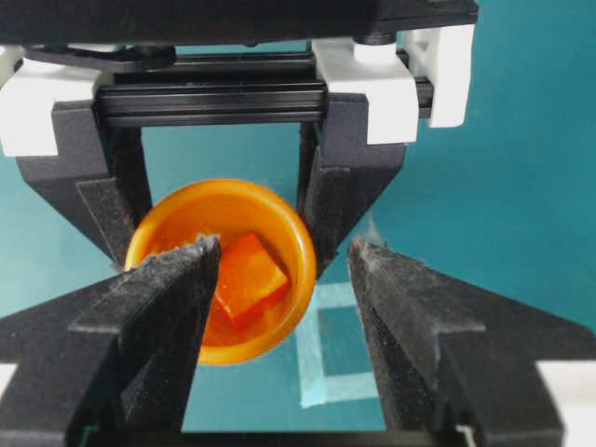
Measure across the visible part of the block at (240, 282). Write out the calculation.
Real size ~ 2.0 cm
Edge pixels: (217, 300), (272, 259)
Size in pixels = sqrt((272 - 217)**2 + (300 - 259)**2) = 69 px
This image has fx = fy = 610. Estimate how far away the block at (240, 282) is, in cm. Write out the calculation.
Depth = focal length * real size / size in pixels = 610 * 2.0 / 69 = 17.7 cm
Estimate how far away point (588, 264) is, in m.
0.300
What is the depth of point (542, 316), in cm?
9.7
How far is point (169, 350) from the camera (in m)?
0.125
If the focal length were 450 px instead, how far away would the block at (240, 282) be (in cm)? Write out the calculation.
Depth = focal length * real size / size in pixels = 450 * 2.0 / 69 = 13.0 cm
